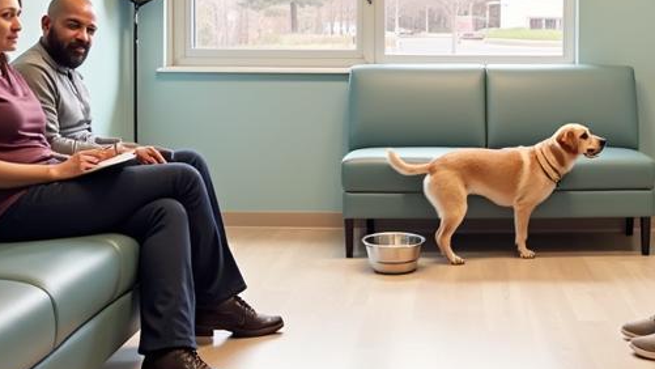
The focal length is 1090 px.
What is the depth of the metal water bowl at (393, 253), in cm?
430.1
